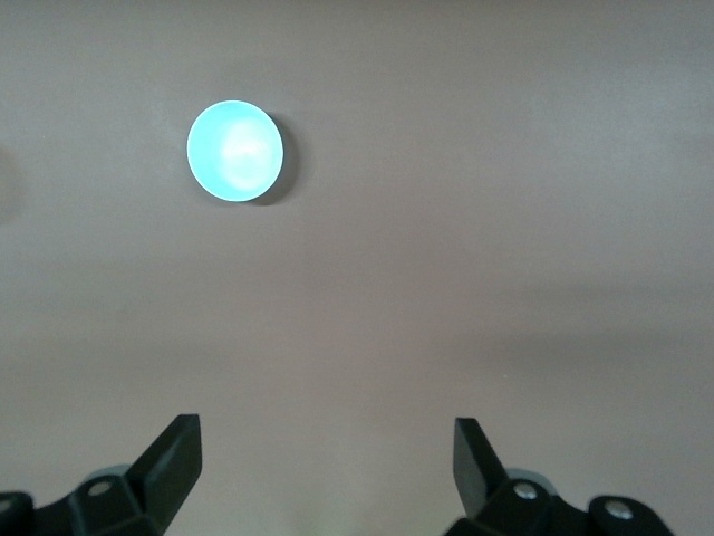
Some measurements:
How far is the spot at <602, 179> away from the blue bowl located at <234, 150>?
They're about 47.7 cm apart.

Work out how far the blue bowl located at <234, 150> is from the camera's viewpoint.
Estimated at 56.5 cm.

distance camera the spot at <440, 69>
Looks like 53.7 cm.

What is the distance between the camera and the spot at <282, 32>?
It's about 54.2 cm away.

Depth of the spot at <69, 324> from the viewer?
62.9 cm.

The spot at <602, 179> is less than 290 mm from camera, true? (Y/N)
N.

